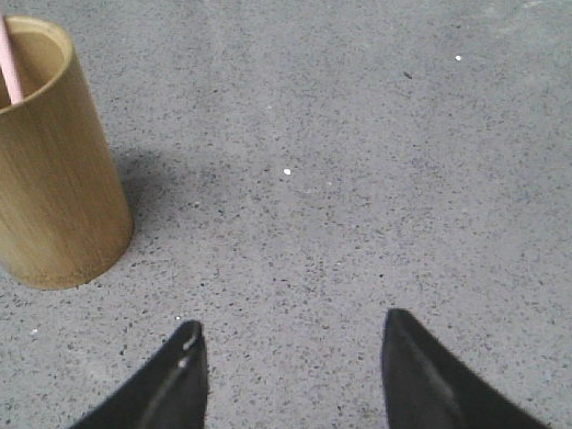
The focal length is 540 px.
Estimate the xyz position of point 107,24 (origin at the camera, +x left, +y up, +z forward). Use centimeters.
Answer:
(16.5, 17.6, 50.3)

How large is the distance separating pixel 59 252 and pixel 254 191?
0.132m

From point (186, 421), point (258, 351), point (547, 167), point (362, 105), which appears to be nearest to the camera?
point (186, 421)

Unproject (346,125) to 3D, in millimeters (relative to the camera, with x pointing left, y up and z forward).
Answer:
(-47, 69, 415)

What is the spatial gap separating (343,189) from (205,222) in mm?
97

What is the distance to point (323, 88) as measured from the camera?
446 millimetres

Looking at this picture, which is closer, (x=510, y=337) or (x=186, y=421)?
(x=186, y=421)

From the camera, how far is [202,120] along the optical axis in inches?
16.45

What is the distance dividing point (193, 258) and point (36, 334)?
94mm

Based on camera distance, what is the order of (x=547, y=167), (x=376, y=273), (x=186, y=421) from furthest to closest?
1. (x=547, y=167)
2. (x=376, y=273)
3. (x=186, y=421)

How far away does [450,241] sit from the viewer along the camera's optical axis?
34.3cm

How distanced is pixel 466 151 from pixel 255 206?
0.162 meters

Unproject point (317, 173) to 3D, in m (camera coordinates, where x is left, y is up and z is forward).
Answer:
(-0.022, 0.029, 0.382)

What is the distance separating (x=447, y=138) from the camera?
406mm

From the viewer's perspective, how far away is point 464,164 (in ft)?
1.275

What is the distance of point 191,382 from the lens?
9.4cm

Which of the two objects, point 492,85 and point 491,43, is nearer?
point 492,85

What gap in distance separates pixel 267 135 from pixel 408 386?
0.328m

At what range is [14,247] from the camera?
28.2 centimetres

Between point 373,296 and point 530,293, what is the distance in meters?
0.093

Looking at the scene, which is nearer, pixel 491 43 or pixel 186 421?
pixel 186 421

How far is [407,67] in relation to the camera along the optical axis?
465mm

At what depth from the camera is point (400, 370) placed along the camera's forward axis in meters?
0.098
